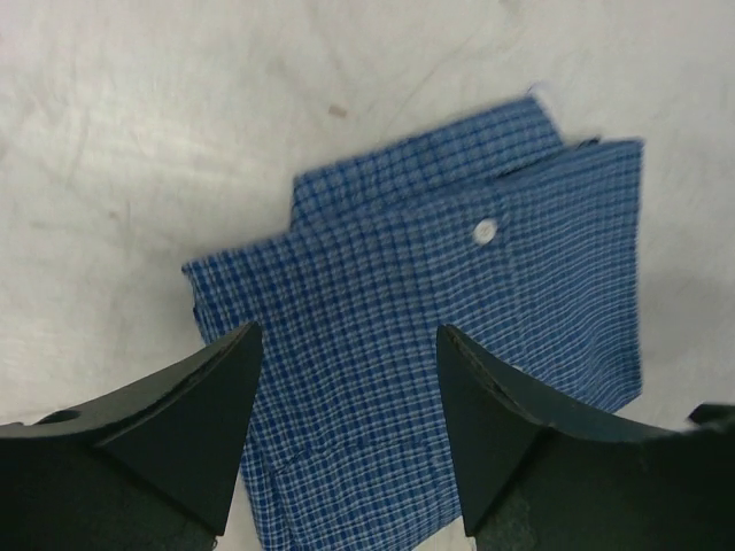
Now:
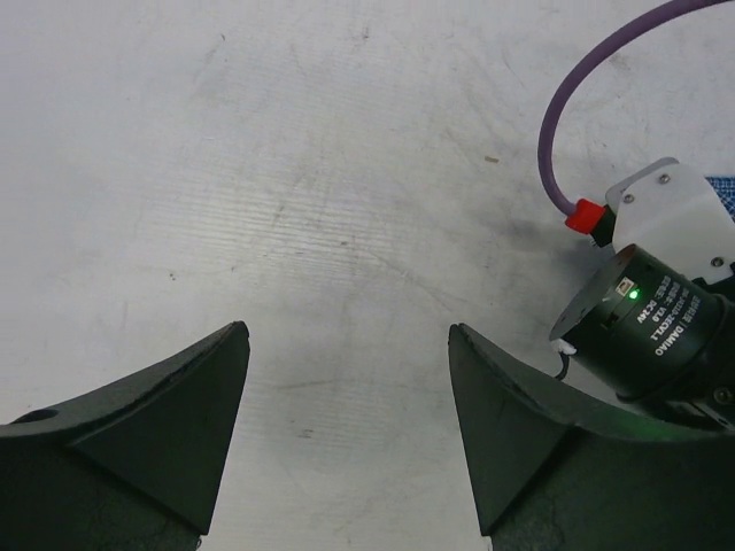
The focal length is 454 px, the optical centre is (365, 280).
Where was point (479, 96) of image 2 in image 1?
[328, 19]
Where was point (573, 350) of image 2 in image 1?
moved
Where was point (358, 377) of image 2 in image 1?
hidden
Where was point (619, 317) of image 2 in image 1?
moved
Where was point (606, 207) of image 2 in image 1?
moved
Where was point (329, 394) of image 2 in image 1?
hidden
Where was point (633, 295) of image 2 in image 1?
moved
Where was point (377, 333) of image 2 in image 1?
[165, 338]
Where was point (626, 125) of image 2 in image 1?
[508, 88]
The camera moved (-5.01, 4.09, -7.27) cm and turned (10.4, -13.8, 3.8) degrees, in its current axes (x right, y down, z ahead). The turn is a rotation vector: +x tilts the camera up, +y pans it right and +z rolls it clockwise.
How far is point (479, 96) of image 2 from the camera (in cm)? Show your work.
Match in image 1: (328, 19)
Lens distortion: small
Without the rotation = (328, 19) rotated by (-10.4, 13.8, -3.8) degrees = (423, 118)
Disparity in x = 423 − 479 = -56 px
Pixels from centre = 423 − 365 = 58 px
Depth = (focal length × move right − pixels from centre × move ahead) / disparity = (454 × (-5.01) − 58 × (-7.27)) / (-56) = (-2274.54 − (-421.66)) / (-56) = -1852.88 / (-56) = 33.1 cm
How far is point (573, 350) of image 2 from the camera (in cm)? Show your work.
Match in image 1: it moved, so can't triangulate
Estimated depth ≈ 19.4 cm
